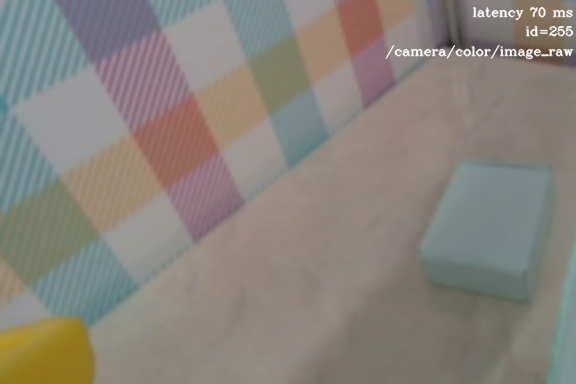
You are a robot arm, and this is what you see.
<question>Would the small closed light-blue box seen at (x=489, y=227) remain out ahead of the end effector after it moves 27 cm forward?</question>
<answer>Yes.</answer>
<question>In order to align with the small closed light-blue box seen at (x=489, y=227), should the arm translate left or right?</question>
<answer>Right.</answer>
